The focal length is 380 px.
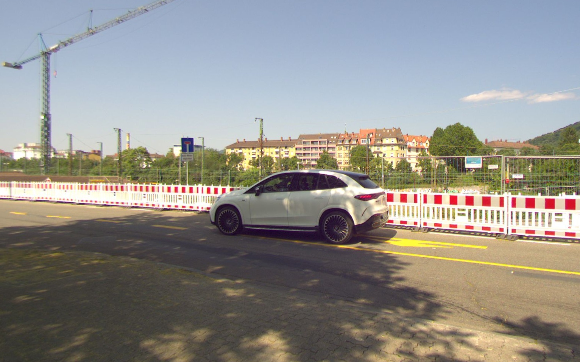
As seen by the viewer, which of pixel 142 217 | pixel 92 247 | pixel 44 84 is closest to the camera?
pixel 92 247

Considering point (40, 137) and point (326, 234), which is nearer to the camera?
point (326, 234)

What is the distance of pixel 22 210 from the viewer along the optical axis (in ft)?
57.8

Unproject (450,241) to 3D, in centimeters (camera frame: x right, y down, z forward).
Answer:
(384, 139, 875)

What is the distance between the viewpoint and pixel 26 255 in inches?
295

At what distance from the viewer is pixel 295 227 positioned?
30.0 ft

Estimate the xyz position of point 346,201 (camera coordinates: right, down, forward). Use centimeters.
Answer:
(130, 45, 854)

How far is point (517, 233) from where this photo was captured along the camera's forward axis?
905 centimetres

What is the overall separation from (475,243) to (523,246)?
3.18 ft

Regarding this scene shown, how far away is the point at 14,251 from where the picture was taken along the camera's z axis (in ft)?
26.0

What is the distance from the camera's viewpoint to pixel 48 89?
77.3 m

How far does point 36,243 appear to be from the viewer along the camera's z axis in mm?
9488

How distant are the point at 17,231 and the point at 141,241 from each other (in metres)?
4.64

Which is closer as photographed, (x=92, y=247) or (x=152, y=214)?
(x=92, y=247)

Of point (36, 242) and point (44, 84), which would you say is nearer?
point (36, 242)

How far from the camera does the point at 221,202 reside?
10076mm

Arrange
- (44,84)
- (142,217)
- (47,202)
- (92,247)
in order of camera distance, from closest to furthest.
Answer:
(92,247)
(142,217)
(47,202)
(44,84)

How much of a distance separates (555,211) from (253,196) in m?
7.41

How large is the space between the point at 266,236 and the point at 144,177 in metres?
51.4

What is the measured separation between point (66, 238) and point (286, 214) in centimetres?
571

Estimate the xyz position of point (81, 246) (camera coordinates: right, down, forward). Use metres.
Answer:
(-4.82, 1.47, 9.07)

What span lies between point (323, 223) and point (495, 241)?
13.4ft

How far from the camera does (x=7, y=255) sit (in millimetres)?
7382
